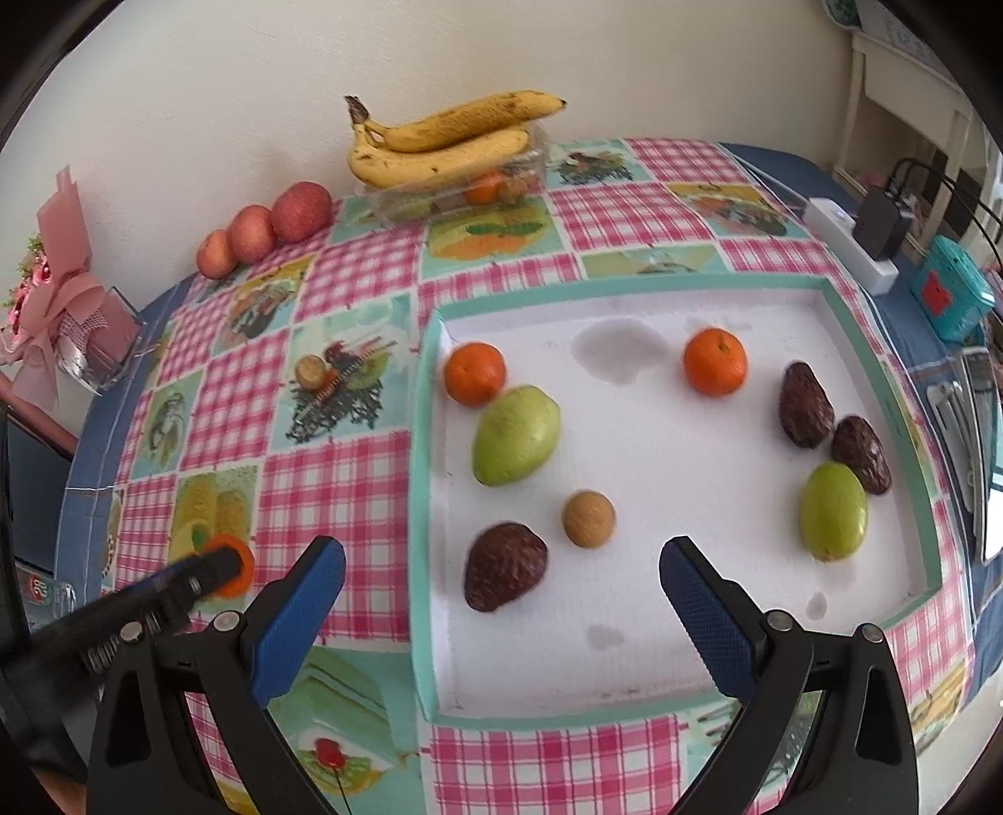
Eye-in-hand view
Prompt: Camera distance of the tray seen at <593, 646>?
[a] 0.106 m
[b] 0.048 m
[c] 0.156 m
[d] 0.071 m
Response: c

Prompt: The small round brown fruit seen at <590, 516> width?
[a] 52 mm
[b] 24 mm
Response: b

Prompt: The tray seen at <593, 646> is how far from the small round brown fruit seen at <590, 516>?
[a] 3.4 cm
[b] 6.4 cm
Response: b

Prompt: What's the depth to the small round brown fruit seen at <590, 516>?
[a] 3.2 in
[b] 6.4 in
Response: b

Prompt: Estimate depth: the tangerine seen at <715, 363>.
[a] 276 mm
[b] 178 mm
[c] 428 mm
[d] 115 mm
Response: b

